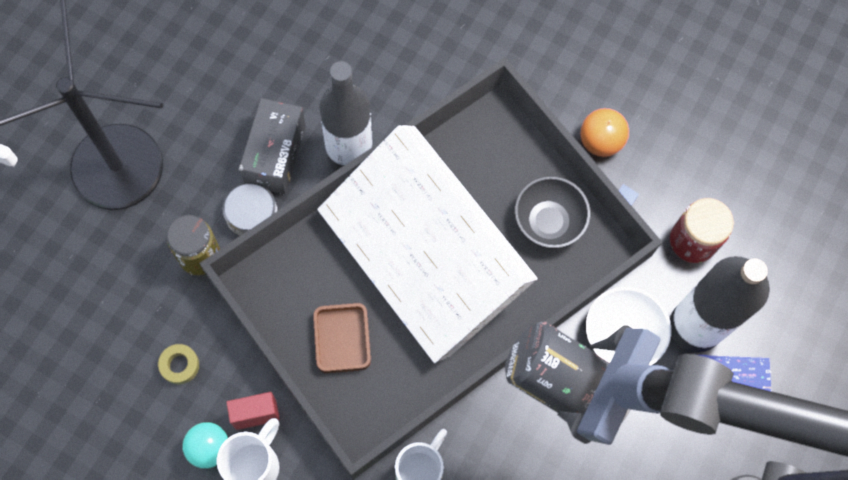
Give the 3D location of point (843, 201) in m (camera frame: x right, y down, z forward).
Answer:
(0.699, -0.064, 1.840)

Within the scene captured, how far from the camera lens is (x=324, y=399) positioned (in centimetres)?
171.3

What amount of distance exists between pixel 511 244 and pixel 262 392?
0.463 meters

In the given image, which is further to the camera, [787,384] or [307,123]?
[307,123]

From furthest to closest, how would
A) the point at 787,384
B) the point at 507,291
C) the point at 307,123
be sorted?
the point at 307,123, the point at 787,384, the point at 507,291

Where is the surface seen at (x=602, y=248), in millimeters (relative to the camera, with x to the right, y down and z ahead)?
(291, 14, 1801)

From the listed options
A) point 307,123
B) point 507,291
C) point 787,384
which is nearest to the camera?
point 507,291

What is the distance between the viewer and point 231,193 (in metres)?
1.782

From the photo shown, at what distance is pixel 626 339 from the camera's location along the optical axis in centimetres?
129.9

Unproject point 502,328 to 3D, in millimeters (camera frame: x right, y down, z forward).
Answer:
(125, 141, 1755)

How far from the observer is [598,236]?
1.807 meters

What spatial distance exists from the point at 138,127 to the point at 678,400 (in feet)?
3.604

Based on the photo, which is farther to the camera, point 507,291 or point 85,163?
point 85,163

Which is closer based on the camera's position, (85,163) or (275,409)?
(275,409)

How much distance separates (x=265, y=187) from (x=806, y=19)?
99.1cm

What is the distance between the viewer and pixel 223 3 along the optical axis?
75.98 inches

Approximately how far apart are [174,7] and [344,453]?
844 mm

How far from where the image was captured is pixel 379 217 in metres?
1.717

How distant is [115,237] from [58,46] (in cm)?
36.7

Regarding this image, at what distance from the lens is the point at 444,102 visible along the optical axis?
179.7cm

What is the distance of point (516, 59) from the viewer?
1.909 metres

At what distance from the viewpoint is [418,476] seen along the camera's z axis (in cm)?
167.9

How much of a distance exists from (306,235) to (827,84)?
3.057ft
